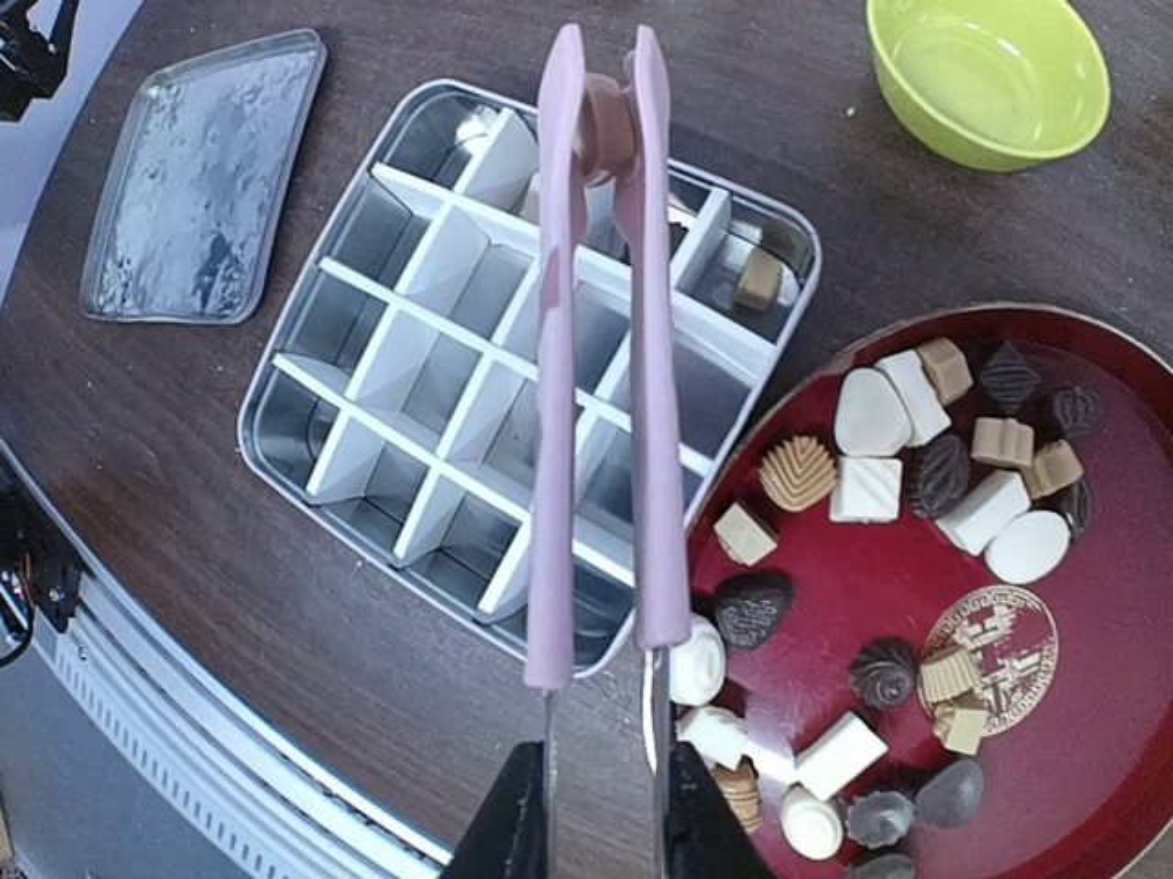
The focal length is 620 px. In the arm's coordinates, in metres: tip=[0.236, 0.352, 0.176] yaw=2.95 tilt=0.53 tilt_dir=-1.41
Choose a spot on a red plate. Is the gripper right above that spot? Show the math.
Red plate: at (1082, 777)
Spot straight below the gripper: (684, 598)
Gap right in the image ≈ 0.201 m
Gap up in the image ≈ -0.106 m
Image right, in the arm's axes = (cos(yaw), sin(yaw)) = (cos(2.95), sin(2.95)) = (-0.982, 0.190)
Image up, in the arm's axes = (-sin(yaw), cos(yaw)) = (-0.190, -0.982)
Move = gap right × image right + gap up × image up = 0.201 × (-0.982, 0.190) + (-0.106) × (-0.190, -0.982) = (-0.177, 0.142) m
New position = tip + move = (0.236, 0.352) + (-0.177, 0.142) = (0.059, 0.494) m
Length of the move = √((-0.177)² + 0.142²) = 0.227 m
Lined up (within 0.02 m)? 0.227 ≥ 0.02, so no
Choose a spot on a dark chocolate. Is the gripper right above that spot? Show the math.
Dark chocolate: at (939, 471)
Spot straight below the gripper: (684, 598)
Gap right in the image ≈ 0.102 m
Gap up in the image ≈ 0.049 m
Image right, in the arm's axes = (cos(yaw), sin(yaw)) = (cos(2.95), sin(2.95)) = (-0.982, 0.190)
Image up, in the arm's axes = (-sin(yaw), cos(yaw)) = (-0.190, -0.982)
Move = gap right × image right + gap up × image up = 0.102 × (-0.982, 0.190) + 0.049 × (-0.190, -0.982) = (-0.109, -0.029) m
New position = tip + move = (0.236, 0.352) + (-0.109, -0.029) = (0.127, 0.323) m
Length of the move = √((-0.109)² + (-0.029)²) = 0.113 m
Lined up (within 0.02 m)? 0.113 ≥ 0.02, so no
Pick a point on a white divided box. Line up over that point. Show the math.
White divided box: at (389, 416)
Spot straight below the gripper: (684, 598)
Gap right in the image ≈ -0.115 m
Gap up in the image ≈ 0.078 m
Image right, in the arm's axes = (cos(yaw), sin(yaw)) = (cos(2.95), sin(2.95)) = (-0.982, 0.190)
Image up, in the arm's axes = (-sin(yaw), cos(yaw)) = (-0.190, -0.982)
Move = gap right × image right + gap up × image up = -0.115 × (-0.982, 0.190) + 0.078 × (-0.190, -0.982) = (0.098, -0.098) m
New position = tip + move = (0.236, 0.352) + (0.098, -0.098) = (0.334, 0.254) m
Length of the move = √(0.098² + (-0.098)²) = 0.139 m
Lined up before the move (within 0.02 m)? 0.139 ≥ 0.02, so no
